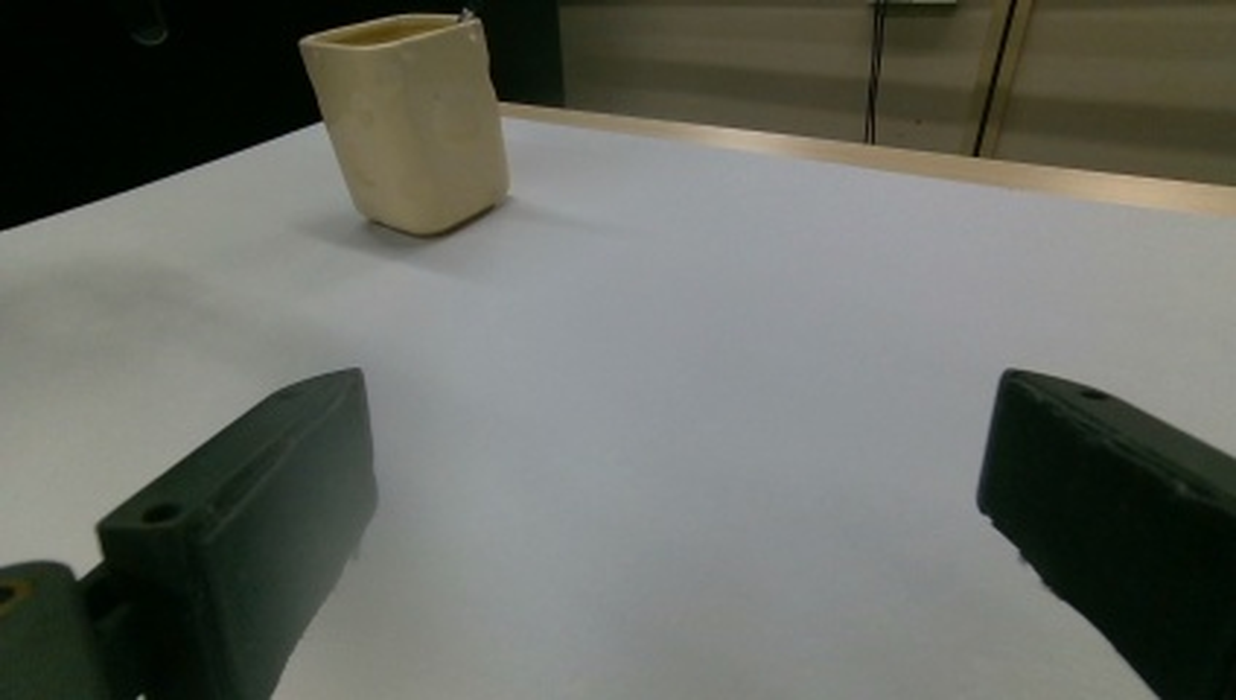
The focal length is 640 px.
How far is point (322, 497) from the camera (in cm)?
7.4
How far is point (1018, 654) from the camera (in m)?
0.15
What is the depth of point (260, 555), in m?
0.06
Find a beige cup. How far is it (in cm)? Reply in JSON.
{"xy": [397, 68], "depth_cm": 31.9}
